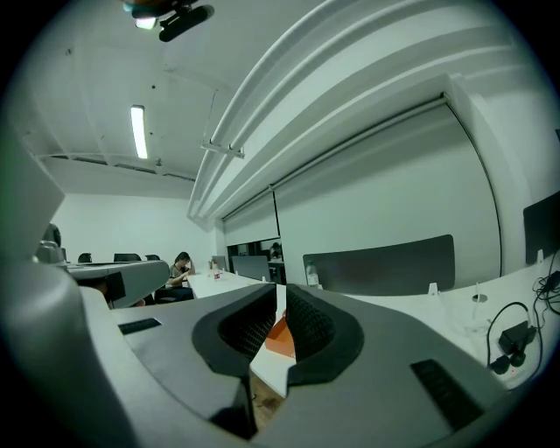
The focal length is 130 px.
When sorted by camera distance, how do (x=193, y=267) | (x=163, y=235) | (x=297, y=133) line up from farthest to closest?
1. (x=163, y=235)
2. (x=193, y=267)
3. (x=297, y=133)

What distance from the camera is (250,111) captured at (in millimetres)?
1551

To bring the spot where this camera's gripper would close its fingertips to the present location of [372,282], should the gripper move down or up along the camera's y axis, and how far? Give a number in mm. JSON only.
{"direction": "down", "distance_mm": 269}

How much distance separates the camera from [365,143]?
820 millimetres

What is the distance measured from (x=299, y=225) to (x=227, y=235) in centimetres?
208.2

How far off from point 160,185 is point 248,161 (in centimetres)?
324.2

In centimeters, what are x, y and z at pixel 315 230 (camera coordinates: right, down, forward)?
(31.6, 9.2, 116.8)

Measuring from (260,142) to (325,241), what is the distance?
3.887ft

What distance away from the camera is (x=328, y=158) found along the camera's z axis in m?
1.061

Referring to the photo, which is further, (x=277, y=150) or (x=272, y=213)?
(x=272, y=213)

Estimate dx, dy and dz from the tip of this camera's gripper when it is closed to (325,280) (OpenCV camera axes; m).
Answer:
(0.292, 0.329, 0.673)

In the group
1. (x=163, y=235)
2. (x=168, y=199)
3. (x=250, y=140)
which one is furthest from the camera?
(x=168, y=199)

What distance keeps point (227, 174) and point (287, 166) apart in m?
1.111

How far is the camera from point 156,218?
2628 mm

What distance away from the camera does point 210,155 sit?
1215mm

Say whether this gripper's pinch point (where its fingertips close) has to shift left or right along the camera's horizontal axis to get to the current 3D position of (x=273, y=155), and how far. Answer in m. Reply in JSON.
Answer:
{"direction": "left", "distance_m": 0.066}

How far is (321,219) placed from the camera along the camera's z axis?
1.124 meters

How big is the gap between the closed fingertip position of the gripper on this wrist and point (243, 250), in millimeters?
2656

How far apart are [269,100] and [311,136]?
0.422 metres

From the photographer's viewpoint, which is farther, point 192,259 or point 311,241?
point 192,259

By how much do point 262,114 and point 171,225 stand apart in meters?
3.444

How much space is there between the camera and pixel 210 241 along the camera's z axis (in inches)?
124.76

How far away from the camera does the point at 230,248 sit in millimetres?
2915

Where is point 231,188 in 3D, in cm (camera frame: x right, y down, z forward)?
(-76.3, -49.8, 198.0)

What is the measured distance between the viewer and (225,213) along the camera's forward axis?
2640 millimetres

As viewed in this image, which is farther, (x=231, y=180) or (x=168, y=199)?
(x=168, y=199)

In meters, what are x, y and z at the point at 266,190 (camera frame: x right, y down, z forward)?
(-0.177, -0.386, 1.673)
